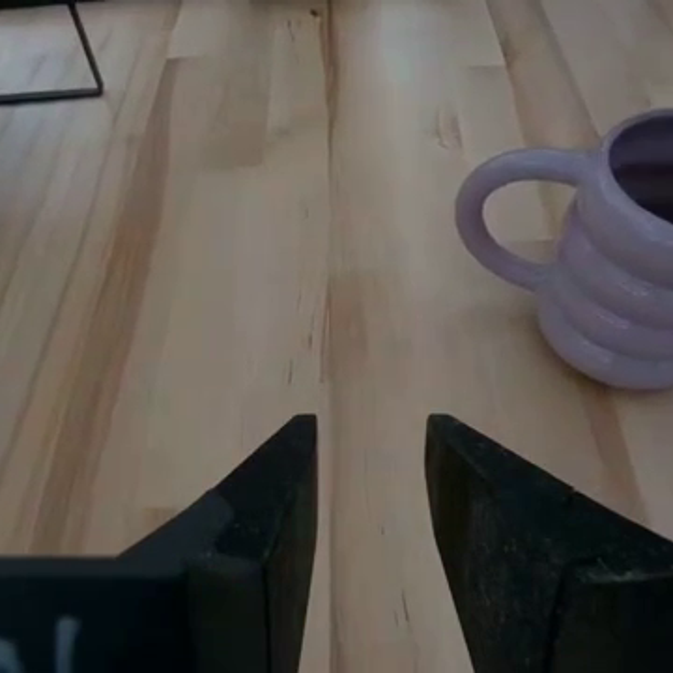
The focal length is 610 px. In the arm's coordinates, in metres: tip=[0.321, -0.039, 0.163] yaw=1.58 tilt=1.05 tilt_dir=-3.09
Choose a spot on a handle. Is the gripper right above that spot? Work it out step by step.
Handle: pixel (522, 165)
Where the gripper would land: (385, 663)
Offset right in the picture ≈ 0.069 m
Offset up in the picture ≈ 0.166 m
Picture right, in the arm's axes = (cos(yaw), sin(yaw)) = (cos(1.58), sin(1.58)) = (-0.009, 1.000)
Picture up, in the arm's axes = (-sin(yaw), cos(yaw)) = (-1.000, -0.009)
Move = offset right × picture right + offset up × picture up = 0.069 × (-0.009, 1.000) + 0.166 × (-1.000, -0.009) = (-0.167, 0.068) m
Target = tip + move = (0.321, -0.039) + (-0.167, 0.068) = (0.154, 0.029) m
Length of the move = √((-0.167)² + 0.068²) = 0.180 m
Lined up (within 0.02 m)? 0.180 ≥ 0.02, so no
